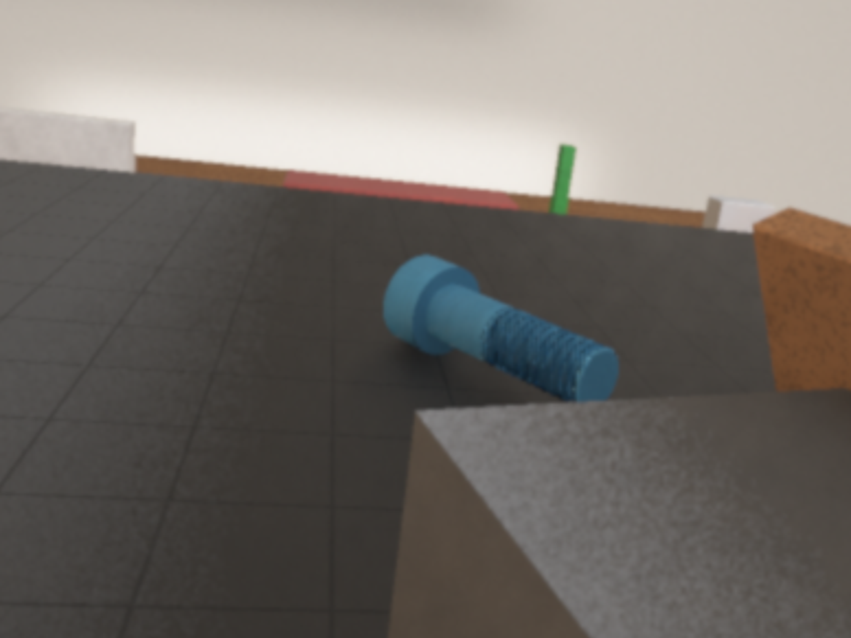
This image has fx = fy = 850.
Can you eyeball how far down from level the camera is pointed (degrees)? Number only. 18
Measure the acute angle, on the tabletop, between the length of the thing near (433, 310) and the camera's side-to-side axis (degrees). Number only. 49
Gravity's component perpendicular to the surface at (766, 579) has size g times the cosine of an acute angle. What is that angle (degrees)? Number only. 0
